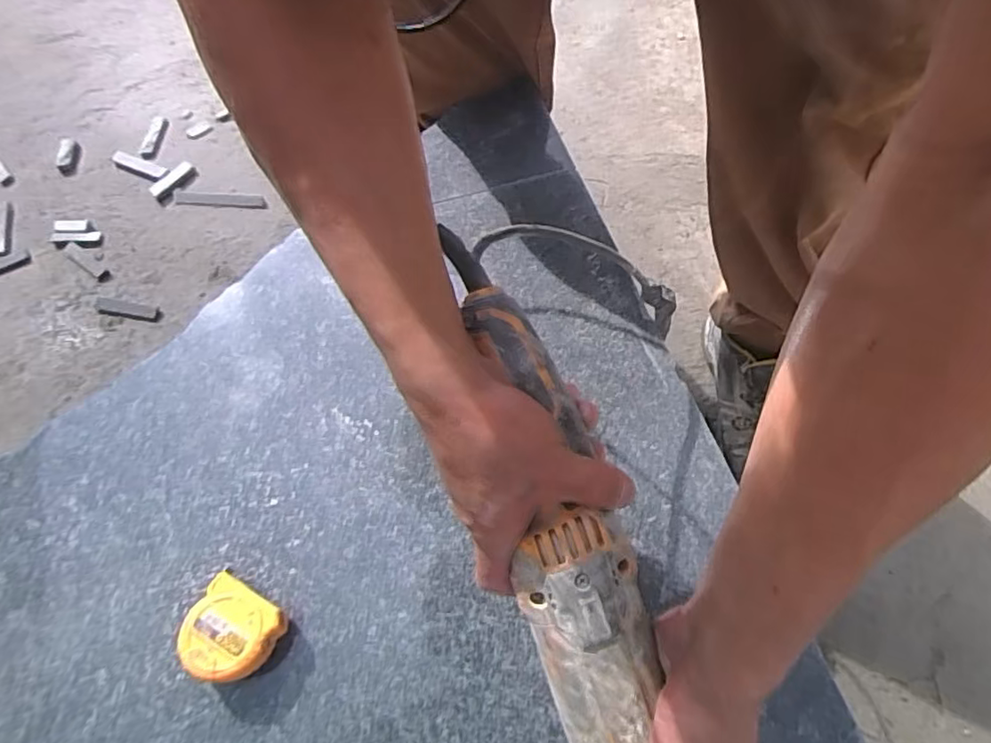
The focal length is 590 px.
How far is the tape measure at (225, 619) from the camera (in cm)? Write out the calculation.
Edges: (258, 592), (196, 678)
Actual size ≈ 7.3 cm
Apparent size = √((258 − 196)² + (678 − 592)²) = 106 px
Distance from the camera = focal length × actual size ÷ apparent size = 590 × 7.3 ÷ 106 = 40.6 cm
